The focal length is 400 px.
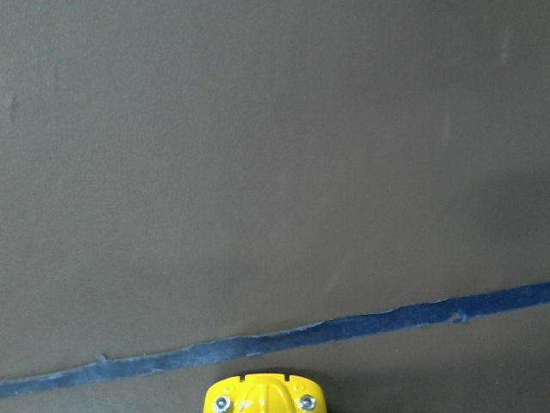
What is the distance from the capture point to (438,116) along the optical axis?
0.14m

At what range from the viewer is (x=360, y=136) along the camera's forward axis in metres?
0.14

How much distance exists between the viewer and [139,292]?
0.16 m

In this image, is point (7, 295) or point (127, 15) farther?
point (7, 295)

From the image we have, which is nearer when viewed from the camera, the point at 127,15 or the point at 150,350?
the point at 127,15

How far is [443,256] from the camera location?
15.3 centimetres

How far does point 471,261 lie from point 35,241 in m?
0.17

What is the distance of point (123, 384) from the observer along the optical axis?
6.46 inches

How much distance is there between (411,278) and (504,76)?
80 mm

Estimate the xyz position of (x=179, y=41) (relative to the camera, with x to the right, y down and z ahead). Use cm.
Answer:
(-3.3, -5.7, 13.7)

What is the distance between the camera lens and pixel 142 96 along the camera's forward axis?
14.0 centimetres

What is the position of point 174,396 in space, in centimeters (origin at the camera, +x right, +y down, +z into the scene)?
(-4.2, 7.8, 16.5)

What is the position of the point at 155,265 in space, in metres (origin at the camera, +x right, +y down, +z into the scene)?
(-0.046, 0.022, 0.154)

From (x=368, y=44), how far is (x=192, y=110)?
0.07 m

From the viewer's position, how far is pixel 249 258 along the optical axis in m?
0.15

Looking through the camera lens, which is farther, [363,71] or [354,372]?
[354,372]

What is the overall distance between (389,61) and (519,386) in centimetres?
14.1

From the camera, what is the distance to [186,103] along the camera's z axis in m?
0.14

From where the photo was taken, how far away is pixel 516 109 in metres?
0.14

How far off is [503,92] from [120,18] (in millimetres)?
135

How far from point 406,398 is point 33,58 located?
0.631 ft
